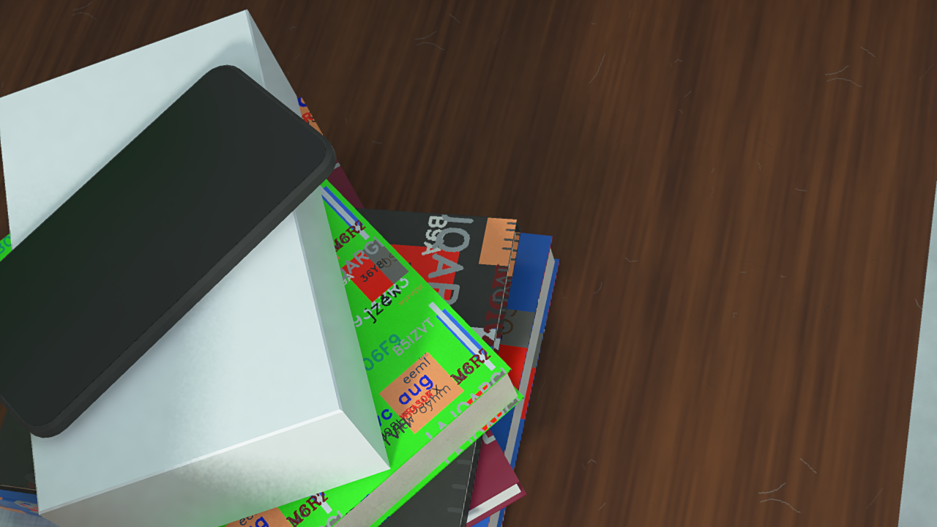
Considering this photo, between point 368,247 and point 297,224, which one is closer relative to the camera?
point 297,224

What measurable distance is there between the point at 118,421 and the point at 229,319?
51mm

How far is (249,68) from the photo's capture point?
1.617 feet

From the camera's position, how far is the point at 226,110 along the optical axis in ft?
1.559

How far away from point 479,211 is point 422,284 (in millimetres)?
118

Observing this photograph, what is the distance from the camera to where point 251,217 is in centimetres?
45.1

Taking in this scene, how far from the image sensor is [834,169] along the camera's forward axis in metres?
0.589

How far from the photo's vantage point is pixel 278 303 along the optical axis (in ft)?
1.452

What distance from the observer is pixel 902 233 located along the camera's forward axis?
0.568 metres

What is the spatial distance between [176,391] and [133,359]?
20 mm

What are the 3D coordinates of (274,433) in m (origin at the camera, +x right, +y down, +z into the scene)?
(-0.064, 0.056, 0.421)

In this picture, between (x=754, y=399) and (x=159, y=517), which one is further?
(x=754, y=399)

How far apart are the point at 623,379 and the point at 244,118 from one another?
0.676 feet

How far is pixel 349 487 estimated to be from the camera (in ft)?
1.556

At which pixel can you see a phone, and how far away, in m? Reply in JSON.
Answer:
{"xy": [148, 242], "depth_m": 0.455}

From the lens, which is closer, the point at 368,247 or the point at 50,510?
the point at 50,510

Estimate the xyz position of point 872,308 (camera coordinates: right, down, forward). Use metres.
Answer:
(0.176, 0.020, 0.555)

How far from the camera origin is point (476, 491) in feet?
1.664
